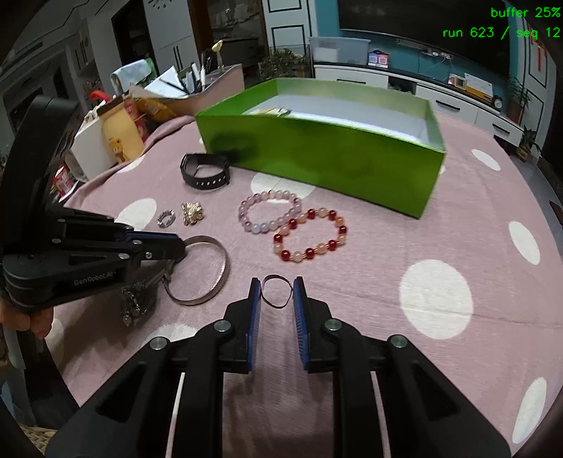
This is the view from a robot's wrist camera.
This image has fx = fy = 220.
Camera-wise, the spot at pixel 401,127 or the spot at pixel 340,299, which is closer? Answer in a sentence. Of the spot at pixel 401,127 and the spot at pixel 340,299, the shallower in depth is the spot at pixel 340,299.
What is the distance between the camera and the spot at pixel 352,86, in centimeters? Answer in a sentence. The distance between the lens and the spot at pixel 352,86 is 28.1 centimeters.
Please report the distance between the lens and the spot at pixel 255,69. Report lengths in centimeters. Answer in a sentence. From the lens, the spot at pixel 255,69 is about 297.7 centimeters away.
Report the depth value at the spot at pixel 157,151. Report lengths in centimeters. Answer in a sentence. The estimated depth of the spot at pixel 157,151 from the camera is 35.1 centimeters.
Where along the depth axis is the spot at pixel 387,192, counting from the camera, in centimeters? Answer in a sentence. By my estimate, the spot at pixel 387,192 is 17.8 centimeters from the camera.
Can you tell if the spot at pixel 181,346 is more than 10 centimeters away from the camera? No.
